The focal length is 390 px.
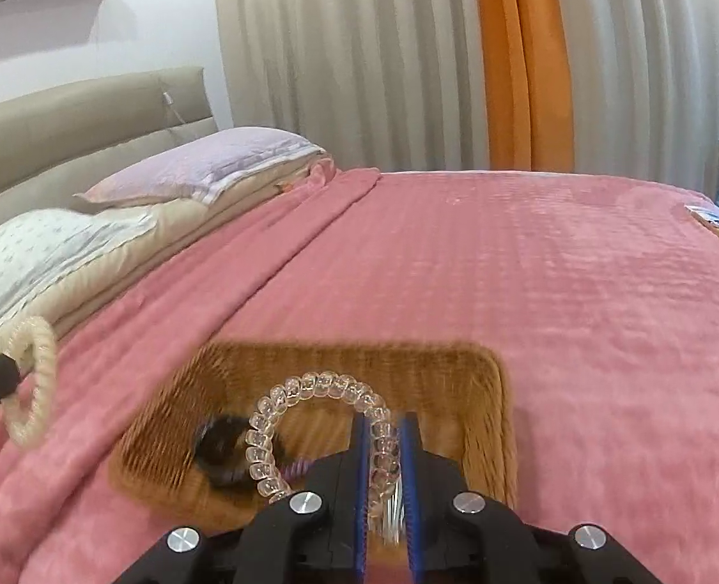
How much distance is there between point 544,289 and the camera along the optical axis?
48.8 centimetres

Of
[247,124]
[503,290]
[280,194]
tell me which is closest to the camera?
[503,290]

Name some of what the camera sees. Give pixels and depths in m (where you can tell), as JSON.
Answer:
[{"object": "shallow woven basket", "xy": [470, 377], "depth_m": 0.303}, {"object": "clear spiral coil bracelet", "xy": [317, 387]}, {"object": "bedspread", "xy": [643, 365], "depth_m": 0.320}, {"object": "black coil", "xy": [218, 441], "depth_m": 0.274}]

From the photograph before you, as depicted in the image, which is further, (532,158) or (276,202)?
(532,158)

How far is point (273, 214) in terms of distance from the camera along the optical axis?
95.1cm

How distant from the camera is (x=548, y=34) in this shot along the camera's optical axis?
140.0 cm

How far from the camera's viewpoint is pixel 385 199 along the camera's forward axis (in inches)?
40.48

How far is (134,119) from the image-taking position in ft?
3.91

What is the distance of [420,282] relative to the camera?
1.814 ft

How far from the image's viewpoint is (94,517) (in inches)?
9.84

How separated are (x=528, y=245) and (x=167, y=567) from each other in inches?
26.45

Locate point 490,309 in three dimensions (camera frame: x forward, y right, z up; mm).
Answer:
(461, 159, -20)

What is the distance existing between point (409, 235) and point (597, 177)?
0.78 m

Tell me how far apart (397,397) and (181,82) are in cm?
164.9

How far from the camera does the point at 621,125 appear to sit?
1477mm

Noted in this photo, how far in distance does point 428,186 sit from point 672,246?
683 millimetres

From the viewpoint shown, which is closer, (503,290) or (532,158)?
(503,290)

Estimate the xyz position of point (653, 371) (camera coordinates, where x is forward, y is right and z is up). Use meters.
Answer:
(0.308, 0.294, -0.073)
